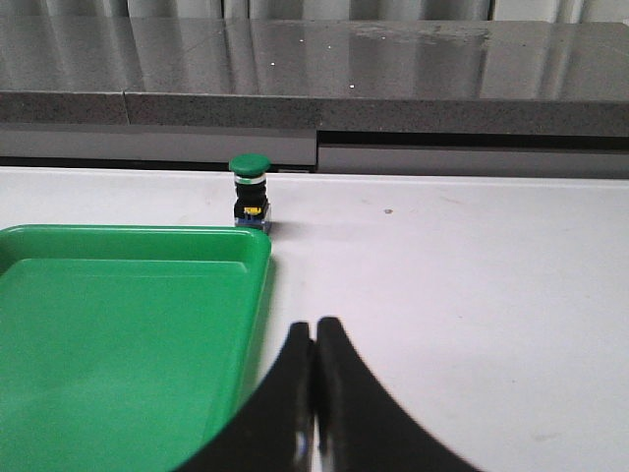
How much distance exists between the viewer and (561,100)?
0.53m

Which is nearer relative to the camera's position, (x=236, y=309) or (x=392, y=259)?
(x=236, y=309)

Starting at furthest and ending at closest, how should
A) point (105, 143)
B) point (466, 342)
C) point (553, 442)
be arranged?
point (105, 143), point (466, 342), point (553, 442)

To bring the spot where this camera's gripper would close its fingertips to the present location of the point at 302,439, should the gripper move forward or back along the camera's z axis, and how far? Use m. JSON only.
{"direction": "back", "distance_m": 0.049}

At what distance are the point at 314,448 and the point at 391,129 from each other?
0.45m

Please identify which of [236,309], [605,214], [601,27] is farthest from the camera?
[601,27]

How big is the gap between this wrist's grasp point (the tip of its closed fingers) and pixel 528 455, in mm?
219

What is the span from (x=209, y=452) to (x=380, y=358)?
285mm

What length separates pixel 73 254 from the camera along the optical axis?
0.45m

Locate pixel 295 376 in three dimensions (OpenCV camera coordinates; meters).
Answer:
(-0.004, 0.027, 0.087)

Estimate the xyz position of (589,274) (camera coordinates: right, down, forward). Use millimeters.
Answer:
(234, 42, 419)

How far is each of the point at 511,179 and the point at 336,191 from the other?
213mm

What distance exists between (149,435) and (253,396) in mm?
242

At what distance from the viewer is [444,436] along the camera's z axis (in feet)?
0.93

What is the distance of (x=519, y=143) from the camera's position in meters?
0.57

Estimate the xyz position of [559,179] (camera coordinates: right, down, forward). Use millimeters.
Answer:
(289, -55, 581)

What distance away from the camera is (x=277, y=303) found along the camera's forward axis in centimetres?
38.9

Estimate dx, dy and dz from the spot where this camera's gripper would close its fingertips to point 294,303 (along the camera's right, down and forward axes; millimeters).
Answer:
(-20, 31, 271)

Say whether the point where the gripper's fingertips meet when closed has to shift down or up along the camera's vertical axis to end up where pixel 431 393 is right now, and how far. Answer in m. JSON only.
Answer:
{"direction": "down", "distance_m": 0.076}

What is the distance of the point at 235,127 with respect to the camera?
575 mm

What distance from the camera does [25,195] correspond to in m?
0.56

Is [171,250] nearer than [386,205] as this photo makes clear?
Yes

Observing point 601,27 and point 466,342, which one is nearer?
point 466,342

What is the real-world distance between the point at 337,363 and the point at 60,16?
51.69 inches

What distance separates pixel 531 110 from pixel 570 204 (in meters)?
0.11

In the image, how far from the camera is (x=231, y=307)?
38.5cm

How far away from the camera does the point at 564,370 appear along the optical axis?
0.33m
